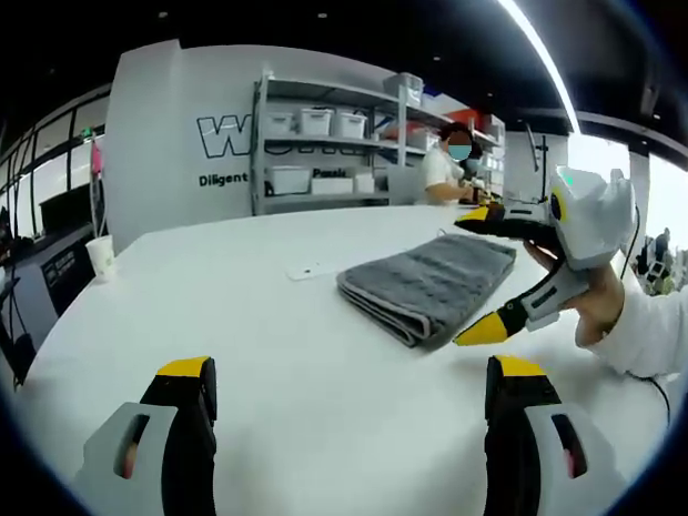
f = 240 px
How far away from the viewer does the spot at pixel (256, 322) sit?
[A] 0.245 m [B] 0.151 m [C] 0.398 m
A

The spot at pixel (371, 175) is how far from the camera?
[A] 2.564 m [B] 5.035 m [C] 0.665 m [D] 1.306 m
A

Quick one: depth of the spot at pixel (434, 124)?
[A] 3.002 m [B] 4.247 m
A

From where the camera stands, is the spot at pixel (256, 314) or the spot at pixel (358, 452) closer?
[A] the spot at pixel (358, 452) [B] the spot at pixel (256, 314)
A

